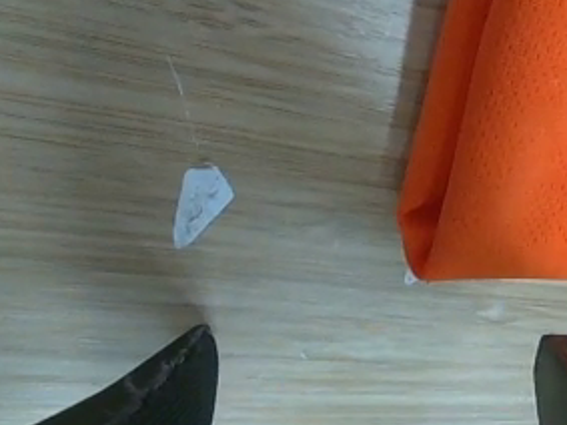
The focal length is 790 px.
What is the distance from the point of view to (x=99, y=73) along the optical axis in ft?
0.408

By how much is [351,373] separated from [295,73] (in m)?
0.069

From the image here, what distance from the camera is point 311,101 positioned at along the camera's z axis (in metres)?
0.134

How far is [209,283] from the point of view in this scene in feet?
0.484

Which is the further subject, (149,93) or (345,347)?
(345,347)

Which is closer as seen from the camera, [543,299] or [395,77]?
[395,77]

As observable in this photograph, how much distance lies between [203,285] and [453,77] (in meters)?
0.059

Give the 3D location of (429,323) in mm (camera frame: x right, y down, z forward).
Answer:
(31, 24, 166)

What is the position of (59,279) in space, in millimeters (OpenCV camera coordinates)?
(-38, 12, 140)

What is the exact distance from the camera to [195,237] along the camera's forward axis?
0.142 metres

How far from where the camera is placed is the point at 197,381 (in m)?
0.137

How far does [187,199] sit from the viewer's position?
0.138 meters

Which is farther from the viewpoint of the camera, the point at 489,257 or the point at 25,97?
the point at 489,257

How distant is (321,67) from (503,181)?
0.038 metres

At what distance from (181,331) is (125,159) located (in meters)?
0.037

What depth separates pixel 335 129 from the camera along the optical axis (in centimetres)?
13.8

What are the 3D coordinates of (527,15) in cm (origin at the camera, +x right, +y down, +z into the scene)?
(4.0, -3.2, 12.6)

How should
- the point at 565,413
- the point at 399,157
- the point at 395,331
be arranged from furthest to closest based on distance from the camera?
the point at 395,331, the point at 399,157, the point at 565,413

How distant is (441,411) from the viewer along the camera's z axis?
18.1 cm

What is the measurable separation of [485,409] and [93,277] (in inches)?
3.89

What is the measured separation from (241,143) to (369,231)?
0.032 metres

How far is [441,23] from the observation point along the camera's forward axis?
5.22 inches

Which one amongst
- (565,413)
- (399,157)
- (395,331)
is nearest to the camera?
(565,413)
